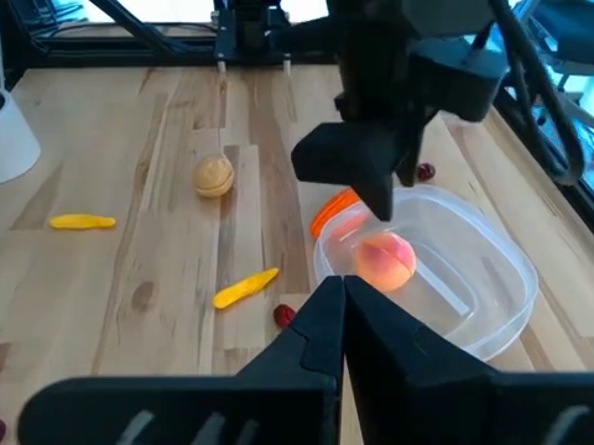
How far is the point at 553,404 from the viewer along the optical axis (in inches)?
1.36

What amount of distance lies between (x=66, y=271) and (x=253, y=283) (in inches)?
6.93

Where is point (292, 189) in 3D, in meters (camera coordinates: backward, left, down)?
(-0.464, 0.005, -0.037)

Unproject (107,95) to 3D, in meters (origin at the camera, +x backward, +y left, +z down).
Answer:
(-0.597, 0.279, -0.186)

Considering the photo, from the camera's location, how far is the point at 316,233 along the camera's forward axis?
1.356 feet

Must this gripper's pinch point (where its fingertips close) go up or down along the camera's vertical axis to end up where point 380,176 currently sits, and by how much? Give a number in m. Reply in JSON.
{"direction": "up", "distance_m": 0.050}

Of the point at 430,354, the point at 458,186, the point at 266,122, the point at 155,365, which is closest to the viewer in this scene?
the point at 430,354

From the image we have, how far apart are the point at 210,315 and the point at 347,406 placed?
0.135 metres

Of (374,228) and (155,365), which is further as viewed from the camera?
(374,228)

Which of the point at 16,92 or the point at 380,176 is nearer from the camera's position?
the point at 380,176

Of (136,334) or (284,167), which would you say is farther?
(284,167)

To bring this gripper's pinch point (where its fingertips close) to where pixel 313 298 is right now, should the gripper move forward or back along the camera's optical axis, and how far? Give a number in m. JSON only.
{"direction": "back", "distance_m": 0.020}

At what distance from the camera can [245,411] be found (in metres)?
0.036

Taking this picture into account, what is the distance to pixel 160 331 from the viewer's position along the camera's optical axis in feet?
1.106

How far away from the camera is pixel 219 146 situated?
0.517m

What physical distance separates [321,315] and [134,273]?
1.106 ft

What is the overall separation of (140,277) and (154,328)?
0.058 m

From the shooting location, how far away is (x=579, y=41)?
184.3 cm

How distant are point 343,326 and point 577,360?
0.349m

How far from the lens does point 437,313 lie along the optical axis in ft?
1.163

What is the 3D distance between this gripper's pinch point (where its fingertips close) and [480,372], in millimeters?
52

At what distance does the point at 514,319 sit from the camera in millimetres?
340

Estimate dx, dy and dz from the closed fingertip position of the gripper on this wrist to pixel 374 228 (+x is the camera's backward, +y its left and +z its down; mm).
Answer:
(-314, -68, -13)

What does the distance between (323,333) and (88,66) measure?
2.390ft

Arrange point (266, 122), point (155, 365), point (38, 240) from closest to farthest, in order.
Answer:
point (155, 365)
point (38, 240)
point (266, 122)

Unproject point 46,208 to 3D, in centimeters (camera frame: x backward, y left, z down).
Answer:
(-43.2, 26.7, -1.5)

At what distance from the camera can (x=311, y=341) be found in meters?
0.068
